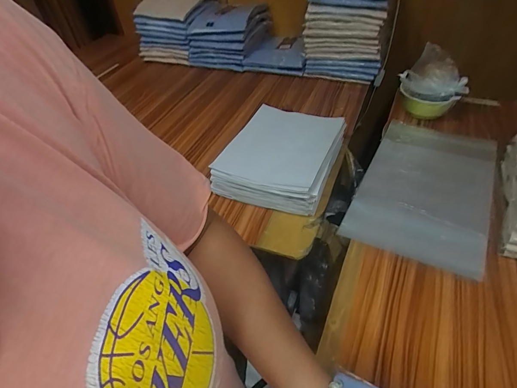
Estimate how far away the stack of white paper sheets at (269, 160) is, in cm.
71.1
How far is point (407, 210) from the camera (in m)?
0.64
